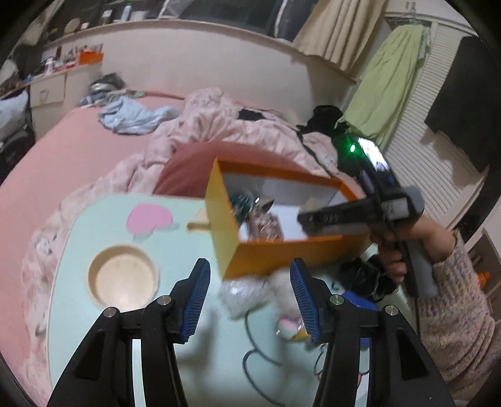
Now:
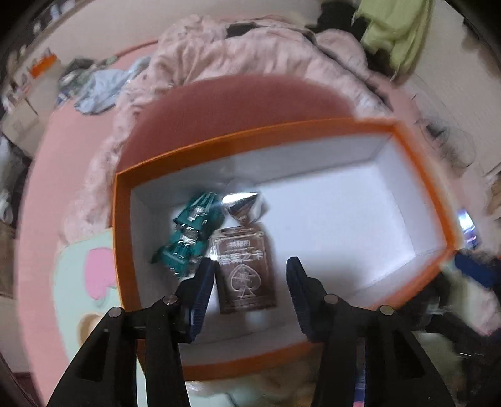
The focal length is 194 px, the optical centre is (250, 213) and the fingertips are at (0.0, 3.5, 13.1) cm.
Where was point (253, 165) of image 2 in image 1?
[271, 188]
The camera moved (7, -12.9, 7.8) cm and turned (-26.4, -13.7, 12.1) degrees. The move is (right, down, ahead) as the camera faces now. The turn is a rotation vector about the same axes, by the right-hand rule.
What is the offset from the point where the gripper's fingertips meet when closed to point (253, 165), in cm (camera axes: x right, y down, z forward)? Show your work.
Same point in image 1: (271, 188)
Lens distortion: small
With the camera's turn undone = (271, 188) rotated by (26.4, 13.7, -12.1) degrees = (312, 67)
Parallax in y = 67 − 165 = -98 px
Pixels from centre = 67 − 213 = -146 px
Depth = (focal length × move down − pixels from centre × move ahead) ÷ parallax = (194 × (-12.9) − (-146) × 7.8) ÷ (-98) = (-2502.6 − (-1138.8)) ÷ (-98) = -1363.8 ÷ (-98) = 13.9 cm
Right of the camera = (x − centre x) × depth ÷ focal length = (253 − 250) × 13.9 ÷ 194 = 0.2 cm
Down from the camera = (y − centre y) × depth ÷ focal length = (165 − 213) × 13.9 ÷ 194 = -3.4 cm
From the fingertips = (right, down, depth) − fingertips = (0.2, -3.4, 13.9) − (0.0, 3.5, 13.1) = (0.2, -6.9, 0.8) cm
If I closed now, would that point be between the fingertips? no
